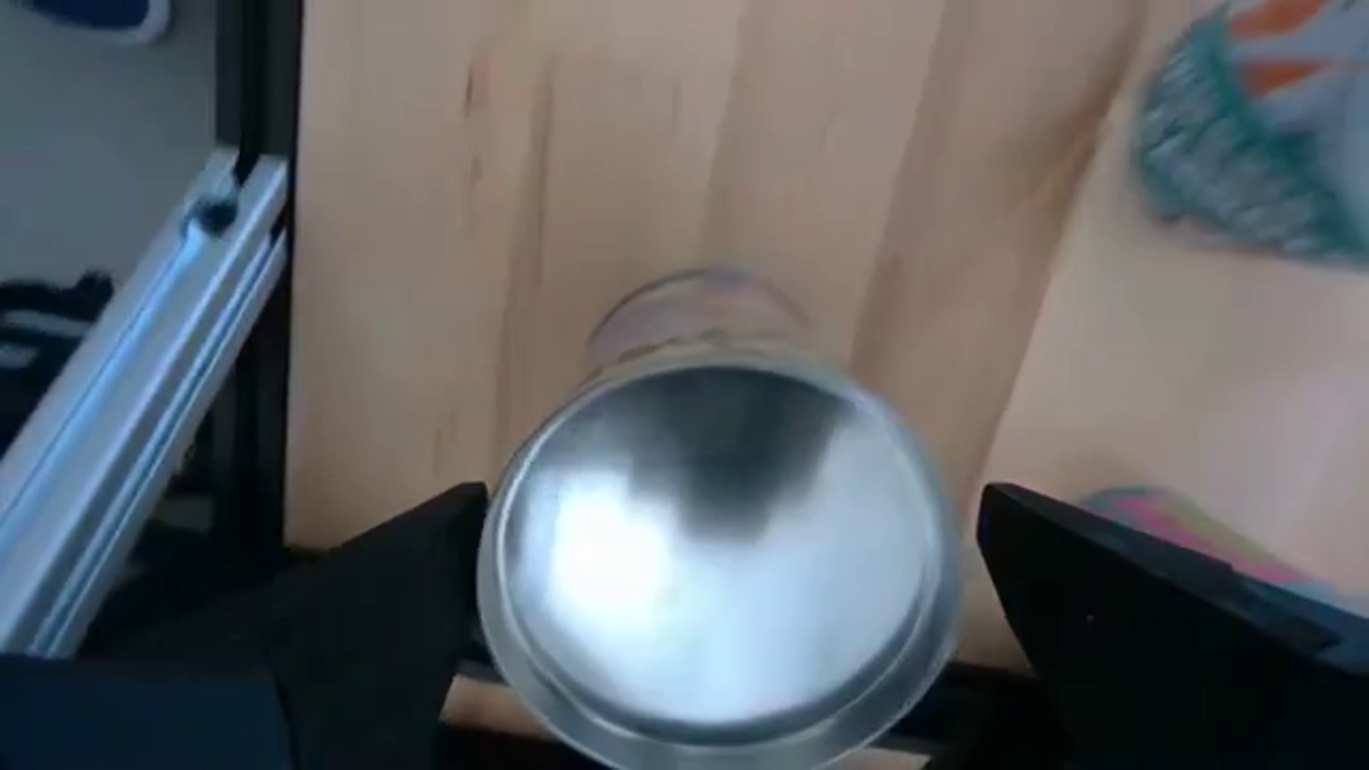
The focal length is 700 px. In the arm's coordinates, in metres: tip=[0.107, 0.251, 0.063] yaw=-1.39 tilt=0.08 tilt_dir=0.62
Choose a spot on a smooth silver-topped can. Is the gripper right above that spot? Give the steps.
Smooth silver-topped can: at (715, 561)
Going straight down, the gripper lands at: (746, 508)
Gap right in the image ≈ -0.005 m
Gap up in the image ≈ -0.004 m
Image right, in the arm's axes = (cos(yaw), sin(yaw)) = (cos(-1.39), sin(-1.39)) = (0.180, -0.984)
Image up, in the arm's axes = (-sin(yaw), cos(yaw)) = (0.984, 0.180)
Move = gap right × image right + gap up × image up = -0.005 × (0.180, -0.984) + (-0.004) × (0.984, 0.180) = (-0.005, 0.004) m
Target = tip + move = (0.107, 0.251) + (-0.005, 0.004) = (0.102, 0.255) m
Length of the move = √((-0.005)² + 0.004²) = 0.006 m
Lined up (within 0.02 m)? 0.006 < 0.02, so yes
